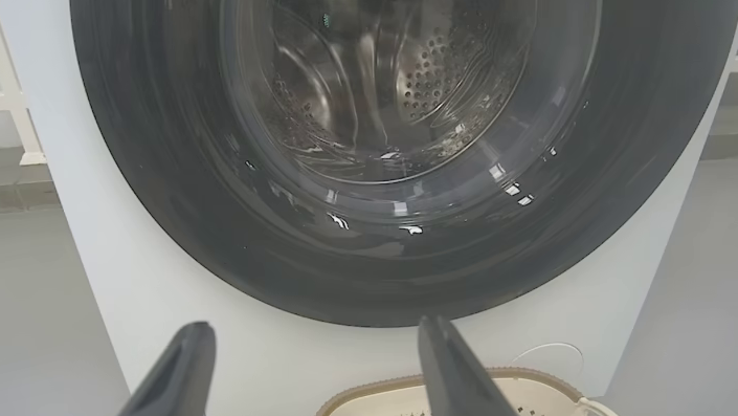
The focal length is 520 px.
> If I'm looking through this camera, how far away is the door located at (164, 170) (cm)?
Approx. 37.8 cm.
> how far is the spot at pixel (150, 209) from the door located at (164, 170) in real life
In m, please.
Approx. 0.034 m.
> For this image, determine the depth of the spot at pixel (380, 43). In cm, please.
Approx. 45.5 cm.
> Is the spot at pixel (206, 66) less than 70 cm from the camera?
Yes.
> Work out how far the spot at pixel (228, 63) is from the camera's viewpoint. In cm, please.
Approx. 39.4 cm.
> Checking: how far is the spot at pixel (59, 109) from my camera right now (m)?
Approx. 0.364 m.
